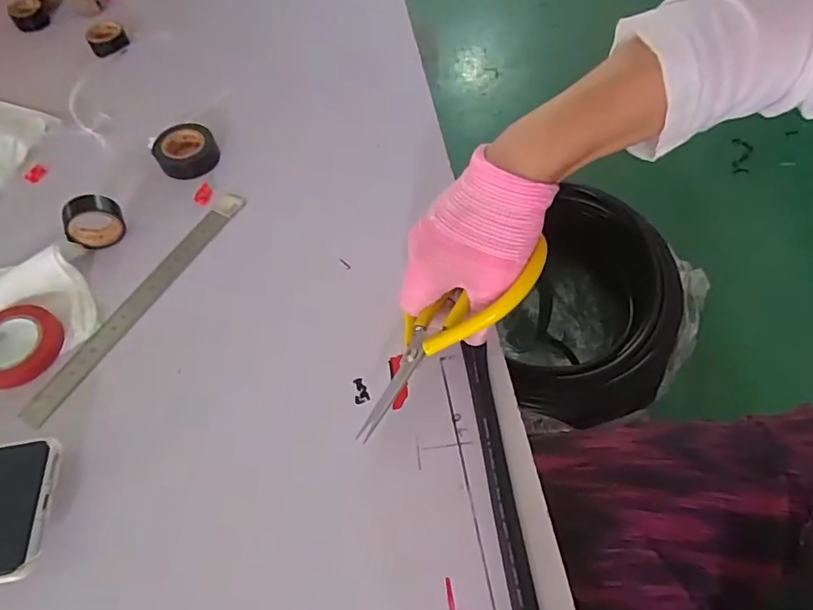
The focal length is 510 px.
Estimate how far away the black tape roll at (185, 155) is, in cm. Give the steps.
Edges: (151, 151), (220, 151)
Real size ≈ 6.1 cm
Apparent size = 220 − 151 = 69 px
Depth = focal length × real size ÷ apparent size = 510 × 6.1 ÷ 69 = 45.1 cm
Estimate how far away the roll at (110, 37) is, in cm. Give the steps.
Edges: (89, 46), (123, 28)
Real size ≈ 4.1 cm
Apparent size = √((123 − 89)² + (46 − 28)²) = 38 px
Depth = focal length × real size ÷ apparent size = 510 × 4.1 ÷ 38 = 55.0 cm
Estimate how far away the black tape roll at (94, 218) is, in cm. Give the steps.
Edges: (62, 222), (125, 222)
Real size ≈ 4.9 cm
Apparent size = 125 − 62 = 63 px
Depth = focal length × real size ÷ apparent size = 510 × 4.9 ÷ 63 = 39.7 cm
